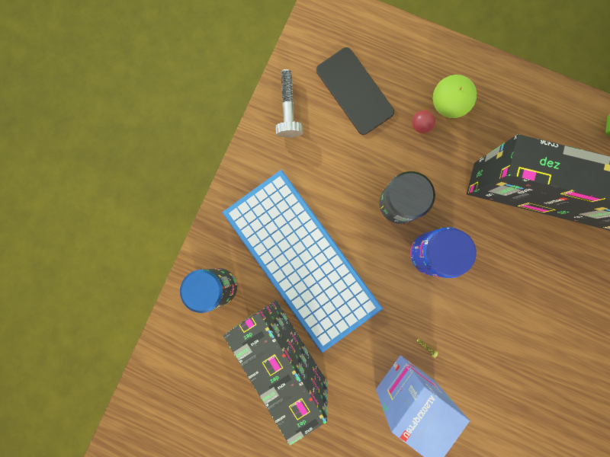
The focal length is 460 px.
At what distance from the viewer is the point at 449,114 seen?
77.7 centimetres

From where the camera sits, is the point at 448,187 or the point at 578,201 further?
the point at 448,187

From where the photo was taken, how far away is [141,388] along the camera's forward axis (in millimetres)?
810

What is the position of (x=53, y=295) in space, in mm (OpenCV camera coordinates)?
(-933, 248, 1703)

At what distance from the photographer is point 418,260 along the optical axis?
73.3cm

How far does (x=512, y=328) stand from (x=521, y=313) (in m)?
0.031

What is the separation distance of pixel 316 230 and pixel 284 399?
0.981ft

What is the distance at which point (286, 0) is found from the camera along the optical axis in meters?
1.736

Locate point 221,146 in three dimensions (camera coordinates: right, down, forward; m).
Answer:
(-0.311, -0.306, 1.709)

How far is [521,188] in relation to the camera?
669 mm

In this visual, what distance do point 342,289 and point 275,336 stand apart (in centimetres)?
20.5

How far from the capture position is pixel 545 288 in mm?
787

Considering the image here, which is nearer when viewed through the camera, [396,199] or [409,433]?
[409,433]

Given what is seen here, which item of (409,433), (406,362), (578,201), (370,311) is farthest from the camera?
(370,311)

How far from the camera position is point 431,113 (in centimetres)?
78.3

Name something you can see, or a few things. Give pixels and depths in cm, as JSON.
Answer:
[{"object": "ball", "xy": [423, 121], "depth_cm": 77.9}, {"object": "phone", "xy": [354, 91], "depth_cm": 81.9}, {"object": "bolt", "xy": [288, 109], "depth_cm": 79.7}, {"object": "jar", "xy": [444, 253], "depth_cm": 67.0}]

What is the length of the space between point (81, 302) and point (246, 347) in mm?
1326

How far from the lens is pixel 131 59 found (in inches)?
68.91
